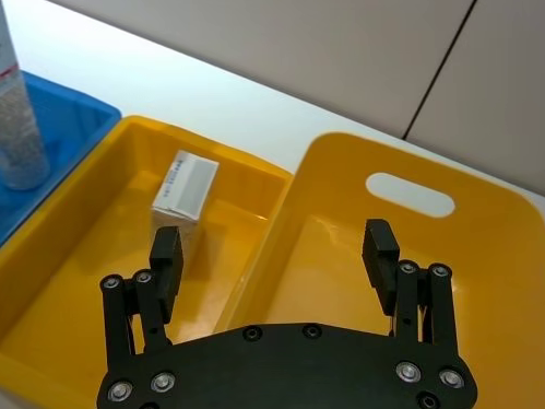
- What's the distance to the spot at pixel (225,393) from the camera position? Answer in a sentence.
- It's about 10.6 cm away.
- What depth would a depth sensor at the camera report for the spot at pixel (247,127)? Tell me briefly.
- 51.5 cm from the camera.
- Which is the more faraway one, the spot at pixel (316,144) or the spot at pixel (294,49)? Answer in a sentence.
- It's the spot at pixel (294,49).
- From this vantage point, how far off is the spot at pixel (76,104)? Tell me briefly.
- Maybe 39.9 cm.
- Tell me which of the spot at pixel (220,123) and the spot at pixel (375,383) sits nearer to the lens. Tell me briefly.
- Closer: the spot at pixel (375,383)
